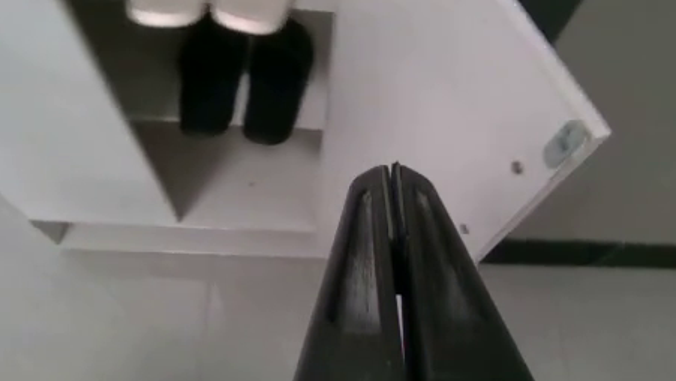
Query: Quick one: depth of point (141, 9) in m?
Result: About 0.511 m
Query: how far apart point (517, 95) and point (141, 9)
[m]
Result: About 0.409 m
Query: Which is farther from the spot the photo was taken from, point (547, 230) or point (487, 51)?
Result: Point (547, 230)
